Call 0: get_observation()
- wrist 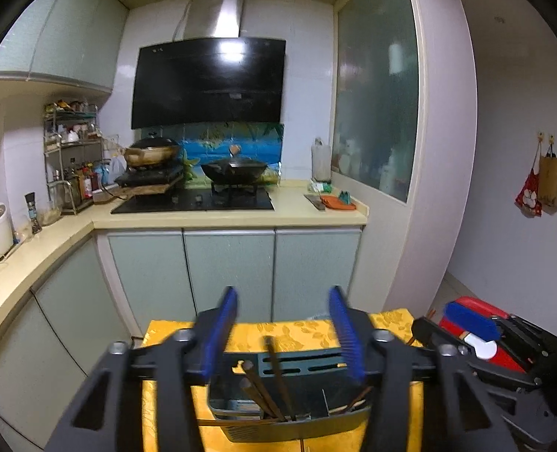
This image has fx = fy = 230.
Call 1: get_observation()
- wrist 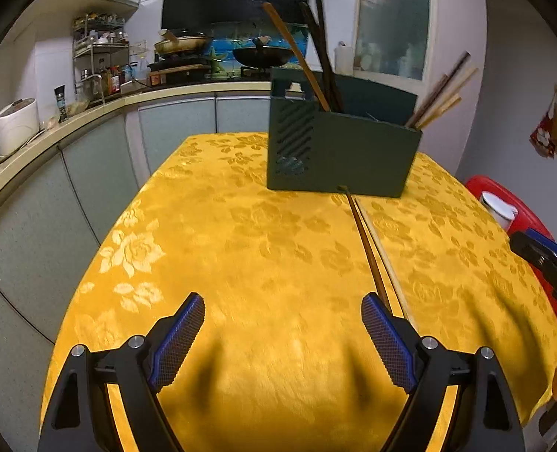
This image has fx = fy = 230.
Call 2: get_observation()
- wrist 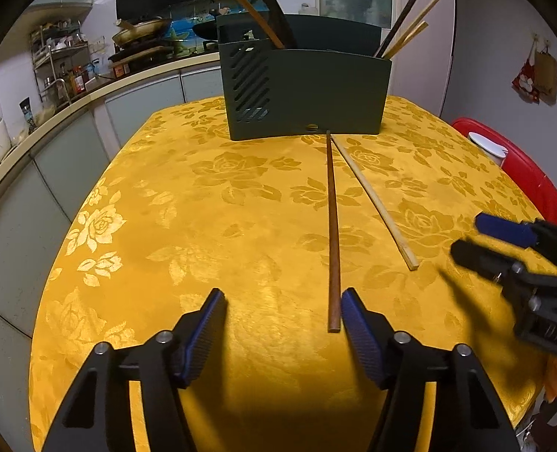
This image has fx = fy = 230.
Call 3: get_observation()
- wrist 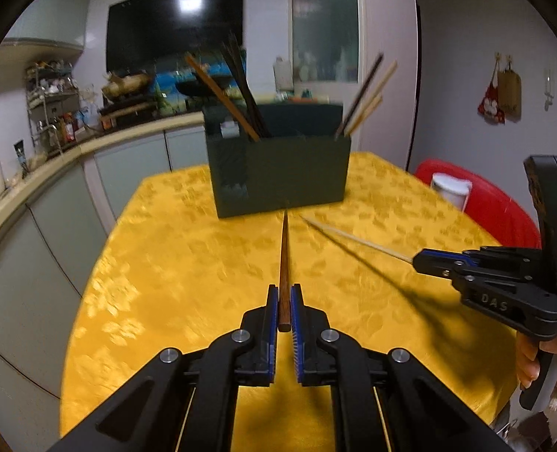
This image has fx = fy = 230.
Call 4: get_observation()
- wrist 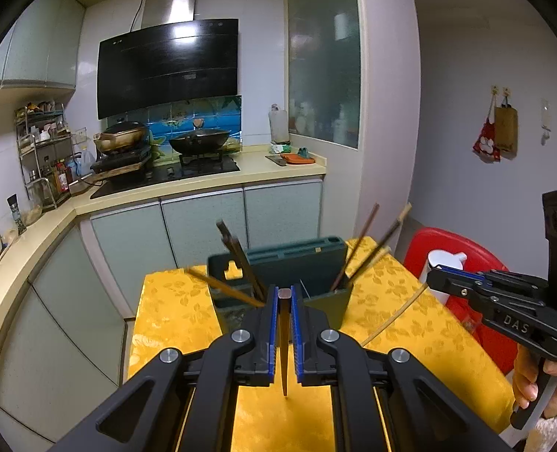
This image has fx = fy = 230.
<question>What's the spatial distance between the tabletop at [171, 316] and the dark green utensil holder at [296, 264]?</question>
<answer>The segment joining the tabletop at [171, 316] and the dark green utensil holder at [296, 264] has a length of 0.291 m.</answer>
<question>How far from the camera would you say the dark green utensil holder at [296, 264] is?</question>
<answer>The estimated depth of the dark green utensil holder at [296, 264] from the camera is 0.329 m.</answer>
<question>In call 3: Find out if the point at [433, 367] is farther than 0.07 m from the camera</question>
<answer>Yes.</answer>
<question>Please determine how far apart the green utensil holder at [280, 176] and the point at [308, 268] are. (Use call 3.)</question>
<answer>Measured in 3D, the distance from the green utensil holder at [280, 176] to the point at [308, 268] is 0.142 m.</answer>
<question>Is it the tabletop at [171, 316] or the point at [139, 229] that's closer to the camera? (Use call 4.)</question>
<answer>Checking the tabletop at [171, 316] against the point at [139, 229], the one with less depth is the tabletop at [171, 316].</answer>
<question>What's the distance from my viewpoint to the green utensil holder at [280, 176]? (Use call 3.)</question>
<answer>Seen from the camera, the green utensil holder at [280, 176] lies at a depth of 0.322 m.</answer>
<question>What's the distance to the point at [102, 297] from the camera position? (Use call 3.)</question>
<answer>Looking through the camera, the point at [102, 297] is about 0.206 m away.</answer>
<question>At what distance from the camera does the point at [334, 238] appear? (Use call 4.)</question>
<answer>The scene depth at the point at [334, 238] is 0.364 m.</answer>
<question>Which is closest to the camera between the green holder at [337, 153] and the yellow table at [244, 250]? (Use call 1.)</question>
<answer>In the depth comparison of the green holder at [337, 153] and the yellow table at [244, 250], the closer one is the yellow table.</answer>
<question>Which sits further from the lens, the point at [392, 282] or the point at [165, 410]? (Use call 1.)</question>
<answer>Out of the point at [165, 410] and the point at [392, 282], the one further from the camera is the point at [392, 282].</answer>
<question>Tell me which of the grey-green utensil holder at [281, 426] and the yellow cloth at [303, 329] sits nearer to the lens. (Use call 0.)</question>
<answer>Looking at the grey-green utensil holder at [281, 426] and the yellow cloth at [303, 329], what sits nearer the lens is the grey-green utensil holder.</answer>
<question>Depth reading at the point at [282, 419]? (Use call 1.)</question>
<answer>Seen from the camera, the point at [282, 419] lies at a depth of 0.104 m.</answer>
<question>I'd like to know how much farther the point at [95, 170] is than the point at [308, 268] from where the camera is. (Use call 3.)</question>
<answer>The point at [95, 170] sits deeper in the scene than the point at [308, 268], by 0.531 m.</answer>
